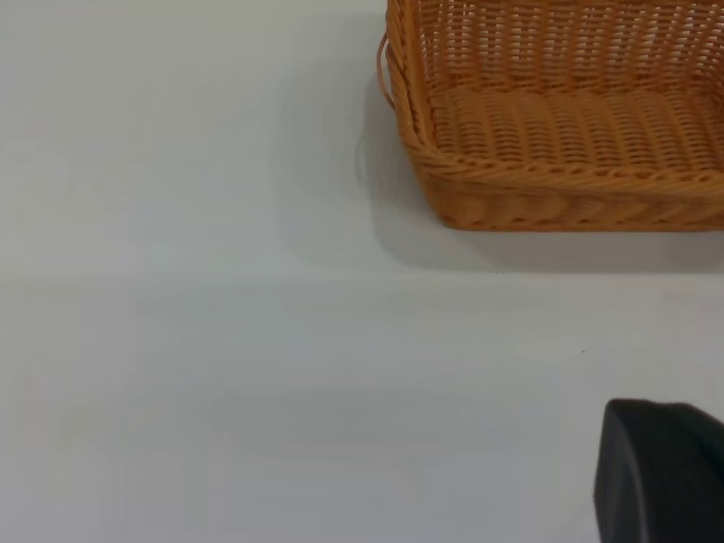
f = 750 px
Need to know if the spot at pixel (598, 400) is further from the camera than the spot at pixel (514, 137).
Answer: No
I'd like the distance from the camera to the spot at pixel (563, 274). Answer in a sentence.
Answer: In camera coordinates, the spot at pixel (563, 274) has a depth of 0.484 meters.
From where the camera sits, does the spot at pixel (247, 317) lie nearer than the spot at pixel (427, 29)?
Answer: Yes
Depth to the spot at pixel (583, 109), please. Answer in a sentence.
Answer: The camera is separated from the spot at pixel (583, 109) by 0.555 meters.
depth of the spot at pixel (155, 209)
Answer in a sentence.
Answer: The spot at pixel (155, 209) lies at roughly 0.494 meters from the camera.
